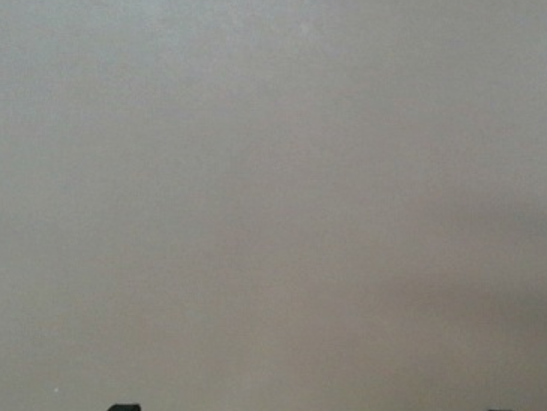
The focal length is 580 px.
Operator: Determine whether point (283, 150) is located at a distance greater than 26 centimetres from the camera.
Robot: Yes.
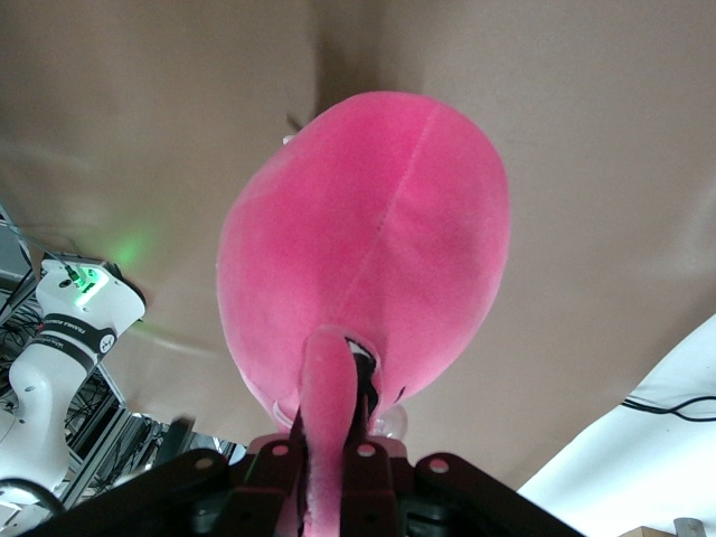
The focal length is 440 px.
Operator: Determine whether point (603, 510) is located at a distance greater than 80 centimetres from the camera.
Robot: Yes.
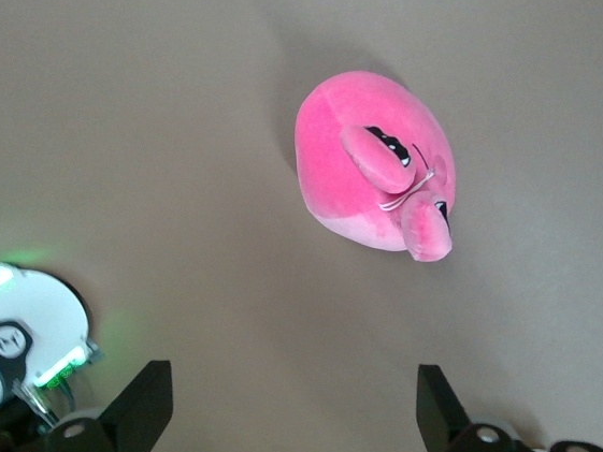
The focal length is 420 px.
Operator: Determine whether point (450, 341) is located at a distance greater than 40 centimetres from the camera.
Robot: Yes.
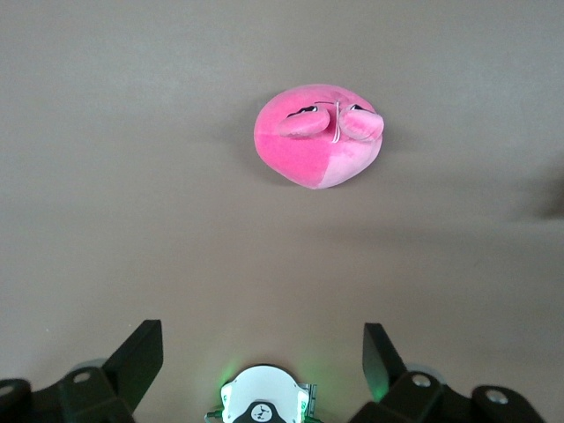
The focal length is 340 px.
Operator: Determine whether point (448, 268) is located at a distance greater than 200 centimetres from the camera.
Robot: No.
